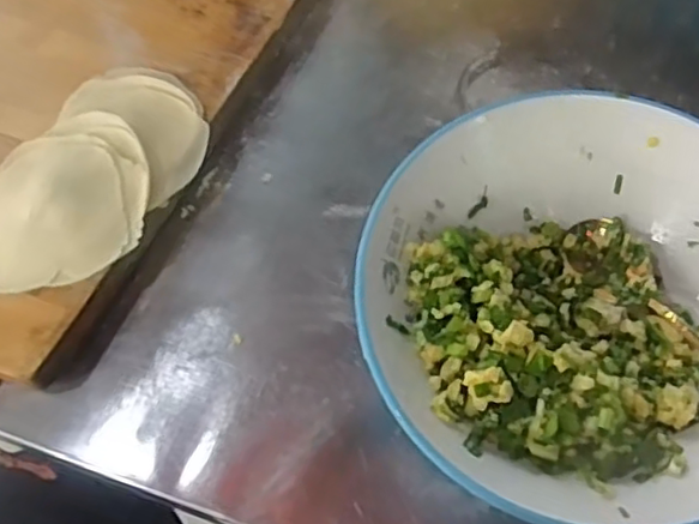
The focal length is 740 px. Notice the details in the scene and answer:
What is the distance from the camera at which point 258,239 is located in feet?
1.32

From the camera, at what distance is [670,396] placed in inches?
11.73

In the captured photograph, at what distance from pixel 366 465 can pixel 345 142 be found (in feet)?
0.60

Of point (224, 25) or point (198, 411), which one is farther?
point (224, 25)

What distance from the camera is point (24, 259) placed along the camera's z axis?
37.8 cm

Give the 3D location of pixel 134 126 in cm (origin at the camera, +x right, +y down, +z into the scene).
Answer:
(-11.0, -7.2, 40.5)

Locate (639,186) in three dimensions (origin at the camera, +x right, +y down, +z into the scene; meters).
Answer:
(0.143, -0.037, 0.349)

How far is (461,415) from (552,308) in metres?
0.07

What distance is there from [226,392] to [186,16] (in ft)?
0.77

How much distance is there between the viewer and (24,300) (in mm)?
371

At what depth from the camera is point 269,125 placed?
0.44 meters

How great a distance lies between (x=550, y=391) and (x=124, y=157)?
0.802ft

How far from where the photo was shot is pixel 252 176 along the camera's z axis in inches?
16.60

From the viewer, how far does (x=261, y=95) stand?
0.46 metres

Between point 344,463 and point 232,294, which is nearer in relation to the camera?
point 344,463

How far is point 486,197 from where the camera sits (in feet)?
1.16

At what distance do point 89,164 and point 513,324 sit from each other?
229 mm

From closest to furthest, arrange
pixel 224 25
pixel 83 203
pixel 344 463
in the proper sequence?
pixel 344 463 → pixel 83 203 → pixel 224 25

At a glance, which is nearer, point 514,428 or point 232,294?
point 514,428

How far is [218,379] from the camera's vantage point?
1.212 feet

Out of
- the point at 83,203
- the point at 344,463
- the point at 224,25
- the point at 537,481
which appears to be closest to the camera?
the point at 537,481

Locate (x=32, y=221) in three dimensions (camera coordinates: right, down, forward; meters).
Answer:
(-0.150, -0.021, 0.382)

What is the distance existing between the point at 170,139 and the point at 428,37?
17.5 cm
